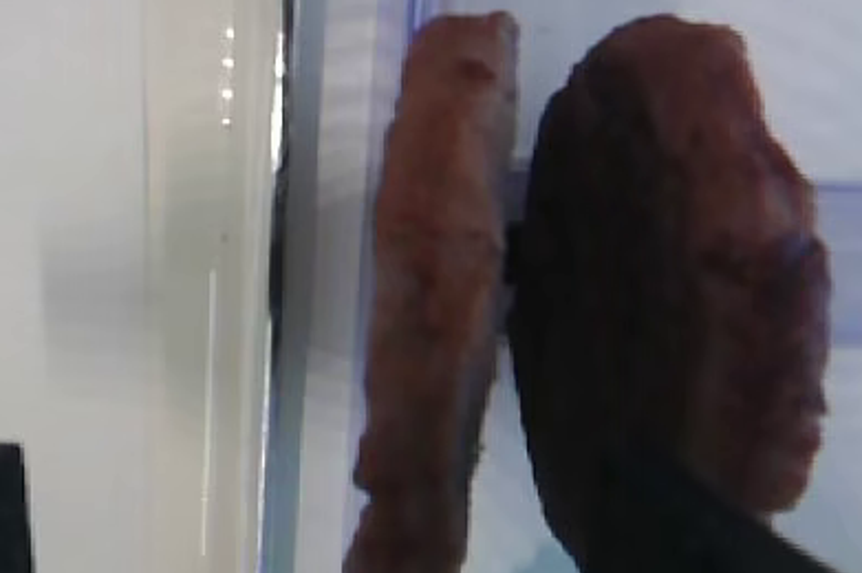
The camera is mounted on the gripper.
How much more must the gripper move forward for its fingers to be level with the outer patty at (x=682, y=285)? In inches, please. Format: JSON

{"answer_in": 0.6}

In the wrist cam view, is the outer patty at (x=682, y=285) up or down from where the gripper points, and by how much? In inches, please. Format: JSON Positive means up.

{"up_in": 0.8}

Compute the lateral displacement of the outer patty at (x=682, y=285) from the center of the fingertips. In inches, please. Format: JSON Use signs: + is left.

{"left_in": -1.8}

